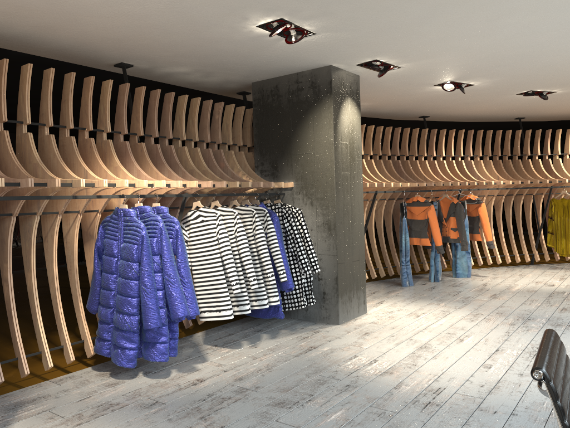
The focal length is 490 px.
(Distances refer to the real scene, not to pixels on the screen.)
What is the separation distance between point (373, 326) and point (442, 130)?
4750 mm

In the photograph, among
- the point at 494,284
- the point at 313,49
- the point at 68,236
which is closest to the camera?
the point at 68,236

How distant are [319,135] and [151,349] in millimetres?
2812

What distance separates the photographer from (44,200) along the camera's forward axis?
3832mm

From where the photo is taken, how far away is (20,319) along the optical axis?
611 centimetres

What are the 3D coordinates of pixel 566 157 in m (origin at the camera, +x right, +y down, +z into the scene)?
(5.33, -0.90, 9.35)

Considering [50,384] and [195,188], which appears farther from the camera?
[195,188]

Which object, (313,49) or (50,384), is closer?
(50,384)

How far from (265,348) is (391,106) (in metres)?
4.74

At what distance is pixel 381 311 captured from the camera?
19.1 ft

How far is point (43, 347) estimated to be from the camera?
391cm

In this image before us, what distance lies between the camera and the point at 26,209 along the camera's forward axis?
4.01m

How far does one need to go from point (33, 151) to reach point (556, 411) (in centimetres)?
387

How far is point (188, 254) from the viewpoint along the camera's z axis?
466 centimetres

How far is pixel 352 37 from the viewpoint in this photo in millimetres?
4384

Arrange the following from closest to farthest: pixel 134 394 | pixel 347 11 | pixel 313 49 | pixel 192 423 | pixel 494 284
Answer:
1. pixel 192 423
2. pixel 134 394
3. pixel 347 11
4. pixel 313 49
5. pixel 494 284

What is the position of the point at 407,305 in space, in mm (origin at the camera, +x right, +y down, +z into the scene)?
(1521, 1240, 6115)

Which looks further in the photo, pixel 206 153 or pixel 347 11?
pixel 206 153

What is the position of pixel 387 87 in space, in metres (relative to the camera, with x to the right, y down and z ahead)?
(1.33, -1.54, 6.44)

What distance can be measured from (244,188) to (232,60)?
1.38m

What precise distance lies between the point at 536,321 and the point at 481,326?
0.63 meters

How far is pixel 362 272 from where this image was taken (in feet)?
18.8

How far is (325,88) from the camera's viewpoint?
531 centimetres
